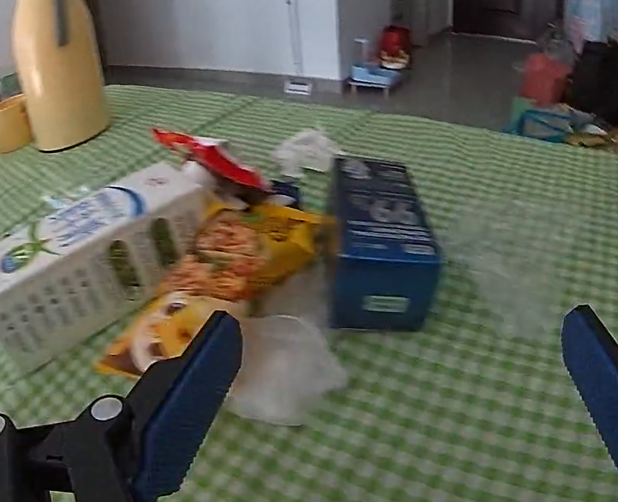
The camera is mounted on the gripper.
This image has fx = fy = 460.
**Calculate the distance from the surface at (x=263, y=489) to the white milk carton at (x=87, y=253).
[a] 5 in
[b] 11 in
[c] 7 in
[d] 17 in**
c

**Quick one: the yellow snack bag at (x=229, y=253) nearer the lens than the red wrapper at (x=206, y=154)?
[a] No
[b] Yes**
b

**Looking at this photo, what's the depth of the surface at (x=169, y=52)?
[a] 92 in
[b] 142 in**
b

